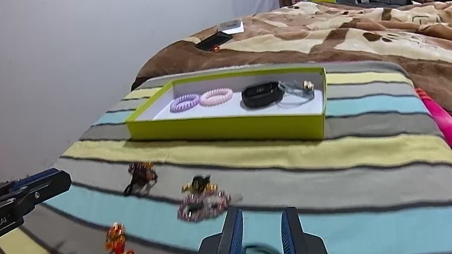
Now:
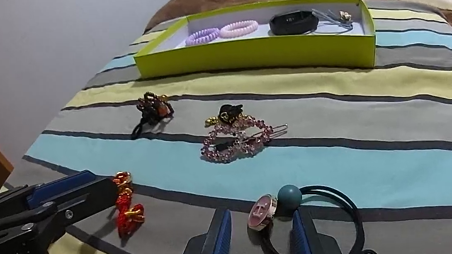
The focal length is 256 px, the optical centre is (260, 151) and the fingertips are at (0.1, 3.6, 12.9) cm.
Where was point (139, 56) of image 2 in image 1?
[129, 120]
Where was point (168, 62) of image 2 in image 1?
[154, 129]
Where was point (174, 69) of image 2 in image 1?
[159, 135]
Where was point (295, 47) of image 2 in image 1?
[257, 124]
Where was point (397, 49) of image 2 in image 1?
[349, 118]
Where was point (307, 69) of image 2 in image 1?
[266, 142]
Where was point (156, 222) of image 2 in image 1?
out of view
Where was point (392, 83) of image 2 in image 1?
[336, 155]
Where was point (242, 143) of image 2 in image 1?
[208, 208]
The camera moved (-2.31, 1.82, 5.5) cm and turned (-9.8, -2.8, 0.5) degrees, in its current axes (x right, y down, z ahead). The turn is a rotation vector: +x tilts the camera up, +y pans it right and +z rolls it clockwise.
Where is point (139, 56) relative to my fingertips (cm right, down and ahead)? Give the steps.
Match in image 1: (129, 120)
Lens distortion: too large to triangulate
Depth by eye: about 27.4 cm
Right of the camera: about -14.8 cm
Down from the camera: about -11.8 cm
Offset = (right, down, depth) - fingertips = (-14.8, -11.8, 27.4) - (0.1, 3.6, 12.9) = (-14.9, -15.4, 14.5) cm
If I closed now, would that point be between the fingertips? no
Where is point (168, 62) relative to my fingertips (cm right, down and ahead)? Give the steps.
Match in image 1: (154, 129)
Lens distortion: too large to triangulate
Depth by eye: about 27.0 cm
Right of the camera: about -10.5 cm
Down from the camera: about -10.3 cm
Offset = (right, down, depth) - fingertips = (-10.5, -10.3, 27.0) - (0.1, 3.6, 12.9) = (-10.6, -13.9, 14.1) cm
If I closed now, would that point be between the fingertips? no
